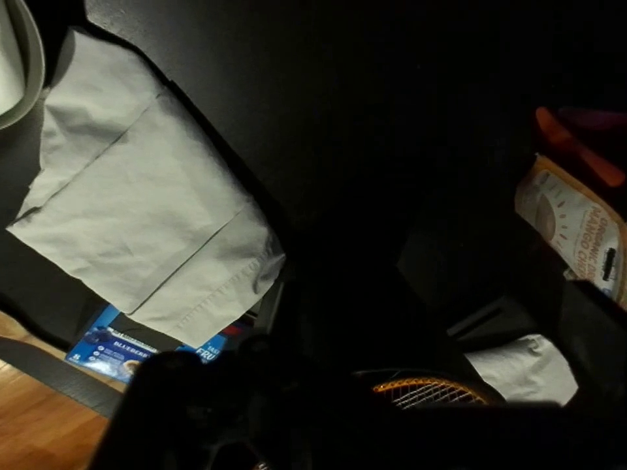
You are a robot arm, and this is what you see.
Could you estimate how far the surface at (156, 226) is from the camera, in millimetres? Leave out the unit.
552
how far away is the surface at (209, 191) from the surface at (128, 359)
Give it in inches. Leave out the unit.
10.8
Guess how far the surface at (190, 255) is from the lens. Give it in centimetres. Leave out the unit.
55.4
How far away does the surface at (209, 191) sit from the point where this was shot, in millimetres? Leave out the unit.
529
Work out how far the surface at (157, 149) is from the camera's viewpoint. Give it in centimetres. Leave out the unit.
50.8
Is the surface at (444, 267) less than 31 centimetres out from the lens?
No
